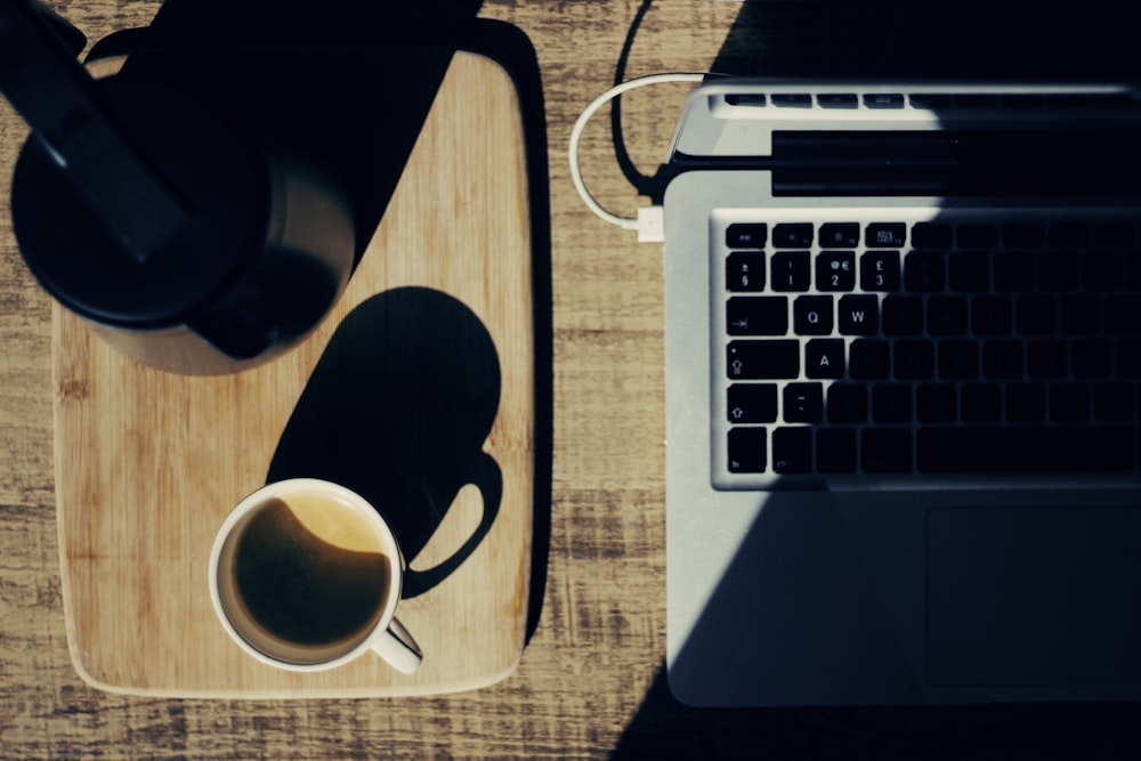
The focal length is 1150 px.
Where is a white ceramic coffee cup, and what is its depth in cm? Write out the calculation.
Location: (310, 579)
Edges: (231, 515), (418, 665)
Apparent span = sqrt((418 - 231)^2 + (665 - 515)^2) = 240 px
True span ≈ 9.8 cm
Distance from the camera = focal length * true span / apparent span = 1150 * 9.8 / 240 = 47.0 cm
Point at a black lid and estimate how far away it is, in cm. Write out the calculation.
Location: (103, 247)
Edges: (32, 272), (256, 158)
Apparent span = sqrt((256 - 32)^2 + (272 - 158)^2) = 251 px
True span ≈ 8.5 cm
Distance from the camera = focal length * true span / apparent span = 1150 * 8.5 / 251 = 38.9 cm
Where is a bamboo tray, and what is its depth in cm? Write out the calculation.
Location: (259, 431)
Edges: (90, 682), (528, 221)
Apparent span = sqrt((528 - 90)^2 + (682 - 221)^2) = 636 px
True span ≈ 26.5 cm
Distance from the camera = focal length * true span / apparent span = 1150 * 26.5 / 636 = 47.9 cm
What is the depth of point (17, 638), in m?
0.523
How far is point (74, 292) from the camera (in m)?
0.383
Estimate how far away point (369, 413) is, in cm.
48.1
